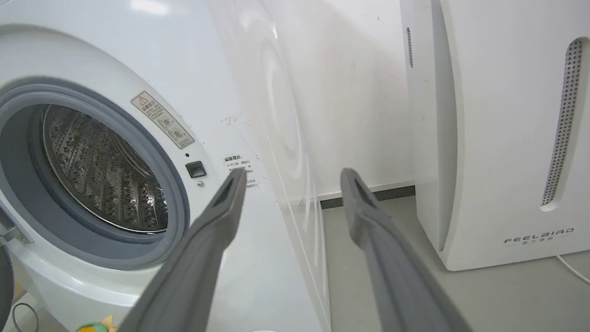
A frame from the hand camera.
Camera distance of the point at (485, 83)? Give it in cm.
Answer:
37.2
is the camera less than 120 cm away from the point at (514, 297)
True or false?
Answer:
true
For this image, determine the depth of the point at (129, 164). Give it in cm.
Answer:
61.9
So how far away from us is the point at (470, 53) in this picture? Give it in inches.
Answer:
14.1
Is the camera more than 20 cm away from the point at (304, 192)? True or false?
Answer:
true
